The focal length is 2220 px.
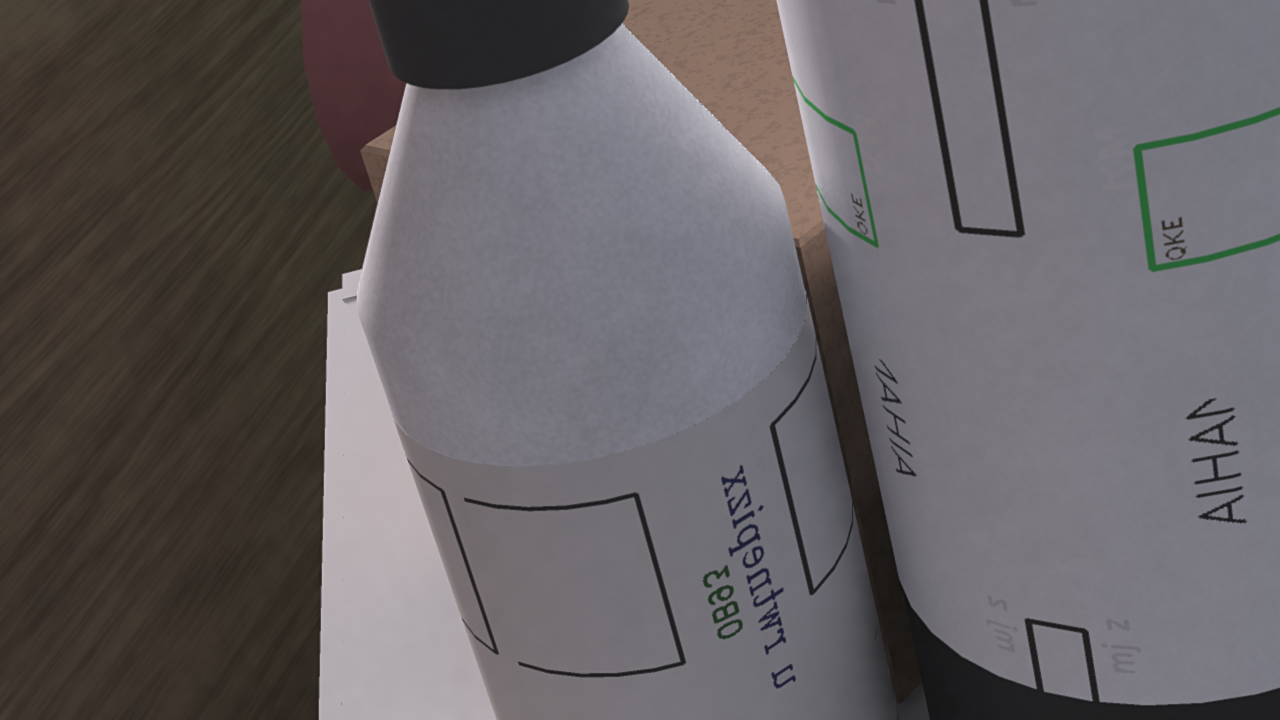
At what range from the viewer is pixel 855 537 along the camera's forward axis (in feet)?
0.987

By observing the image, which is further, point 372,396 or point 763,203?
point 372,396

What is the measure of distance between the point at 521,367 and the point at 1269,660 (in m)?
0.097

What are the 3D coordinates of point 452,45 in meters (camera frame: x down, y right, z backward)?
(-0.036, -0.021, -0.253)

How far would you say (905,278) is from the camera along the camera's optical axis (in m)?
0.256

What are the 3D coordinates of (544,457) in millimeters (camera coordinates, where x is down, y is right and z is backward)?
(12, -11, -267)

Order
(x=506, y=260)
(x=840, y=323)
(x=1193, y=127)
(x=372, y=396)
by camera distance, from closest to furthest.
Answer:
(x=1193, y=127) → (x=506, y=260) → (x=840, y=323) → (x=372, y=396)

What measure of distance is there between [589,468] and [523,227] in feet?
0.100

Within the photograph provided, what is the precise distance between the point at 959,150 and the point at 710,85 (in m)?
0.116

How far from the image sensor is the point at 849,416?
1.042ft

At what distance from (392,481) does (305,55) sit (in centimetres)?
48.0

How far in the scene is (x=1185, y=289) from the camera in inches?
9.48

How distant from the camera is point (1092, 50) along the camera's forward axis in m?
0.227

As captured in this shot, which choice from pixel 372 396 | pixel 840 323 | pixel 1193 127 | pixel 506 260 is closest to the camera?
pixel 1193 127

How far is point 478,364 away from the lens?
26.2 cm

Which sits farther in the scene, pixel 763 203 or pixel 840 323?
pixel 840 323

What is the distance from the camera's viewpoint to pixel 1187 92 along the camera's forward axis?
22.9 cm

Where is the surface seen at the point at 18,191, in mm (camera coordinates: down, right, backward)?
(-72, -267, -951)

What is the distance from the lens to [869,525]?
1.072 feet

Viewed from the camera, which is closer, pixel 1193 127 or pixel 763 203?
pixel 1193 127

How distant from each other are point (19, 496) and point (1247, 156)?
78.9 cm

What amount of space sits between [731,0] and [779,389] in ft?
0.401

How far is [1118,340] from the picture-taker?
0.804 ft
